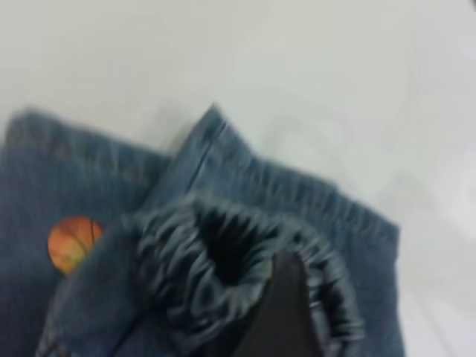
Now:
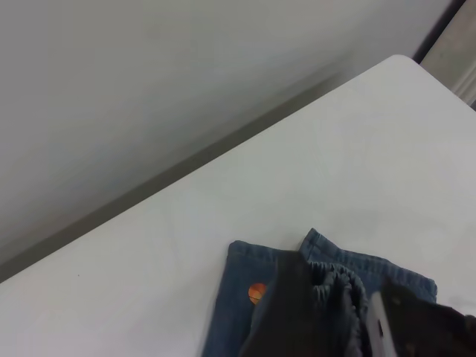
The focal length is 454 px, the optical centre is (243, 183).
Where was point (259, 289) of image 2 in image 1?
[78, 235]
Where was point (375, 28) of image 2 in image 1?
out of view
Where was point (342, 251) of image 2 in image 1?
[261, 162]
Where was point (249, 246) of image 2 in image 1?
[65, 131]
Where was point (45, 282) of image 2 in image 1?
out of view
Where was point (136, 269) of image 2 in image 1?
out of view
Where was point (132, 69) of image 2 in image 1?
out of view
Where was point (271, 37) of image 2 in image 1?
out of view
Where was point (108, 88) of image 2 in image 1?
out of view
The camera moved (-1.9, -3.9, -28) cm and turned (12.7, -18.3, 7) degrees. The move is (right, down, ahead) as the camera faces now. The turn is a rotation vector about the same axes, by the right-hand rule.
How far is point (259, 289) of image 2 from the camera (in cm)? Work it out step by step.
Same point in image 1: (78, 235)
Lens distortion: small
With the camera's turn undone = (78, 235) rotated by (-12.7, 18.3, -7) degrees = (239, 347)
Parallax in y = 347 - 289 = 58 px
Pixels from centre = 347 - 183 = 164 px
Depth = (focal length * move down - pixels from centre * move ahead) / parallax = (454 * (-3.9) - 164 * (-28)) / 58 = (-1770.6 - (-4592)) / 58 = 2821.4 / 58 = 48.6 cm
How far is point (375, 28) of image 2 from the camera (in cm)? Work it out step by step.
Same point in image 1: out of view, so can't triangulate
Depth: about 79.2 cm
